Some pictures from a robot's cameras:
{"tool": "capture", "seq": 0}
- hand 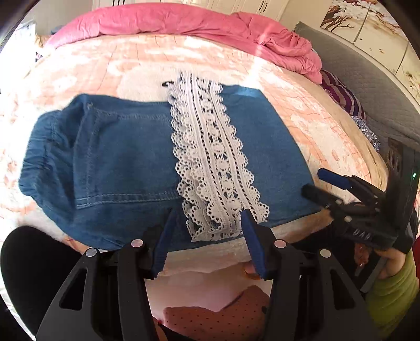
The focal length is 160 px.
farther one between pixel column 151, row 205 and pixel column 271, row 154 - pixel column 271, row 154
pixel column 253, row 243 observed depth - 8.5 centimeters
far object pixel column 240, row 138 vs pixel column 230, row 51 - pixel column 230, row 51
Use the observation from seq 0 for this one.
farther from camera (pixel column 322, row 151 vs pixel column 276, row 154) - pixel column 322, row 151
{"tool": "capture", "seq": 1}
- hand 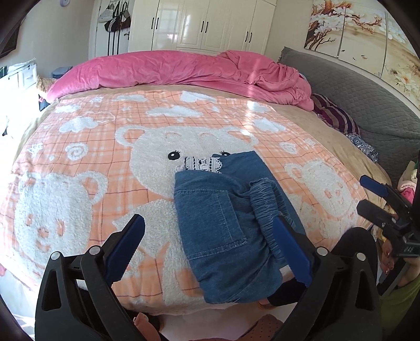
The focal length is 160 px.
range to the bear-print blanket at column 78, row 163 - 25.7 centimeters
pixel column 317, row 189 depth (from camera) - 31.8 centimeters
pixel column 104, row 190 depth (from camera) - 22.9 centimeters
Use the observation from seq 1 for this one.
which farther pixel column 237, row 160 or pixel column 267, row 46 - pixel column 267, row 46
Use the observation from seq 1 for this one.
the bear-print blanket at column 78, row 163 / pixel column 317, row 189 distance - 53.6 centimeters
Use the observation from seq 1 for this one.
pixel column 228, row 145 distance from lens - 39.6 centimeters
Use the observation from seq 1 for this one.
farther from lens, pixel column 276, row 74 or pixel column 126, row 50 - pixel column 126, row 50
